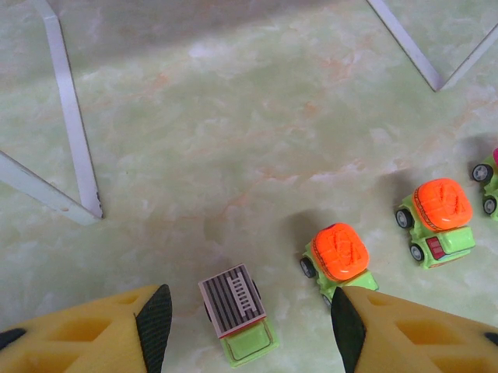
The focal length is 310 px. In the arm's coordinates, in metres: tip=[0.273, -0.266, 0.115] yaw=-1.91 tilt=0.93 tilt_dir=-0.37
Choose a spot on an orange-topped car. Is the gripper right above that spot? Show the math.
Orange-topped car: at (336, 256)
Spot straight below the gripper: (248, 296)
Gap right in the image ≈ 0.047 m
Gap up in the image ≈ 0.021 m
Image right, in the arm's axes = (cos(yaw), sin(yaw)) = (cos(-1.91), sin(-1.91)) = (-0.333, -0.943)
Image up, in the arm's axes = (-sin(yaw), cos(yaw)) = (0.943, -0.333)
Move = gap right × image right + gap up × image up = 0.047 × (-0.333, -0.943) + 0.021 × (0.943, -0.333) = (0.004, -0.051) m
Goal = tip + move = (0.273, -0.266) + (0.004, -0.051) = (0.277, -0.317) m
Length of the move = √(0.004² + (-0.051)²) = 0.051 m
Lined up (within 0.02 m)? 0.051 ≥ 0.02, so no
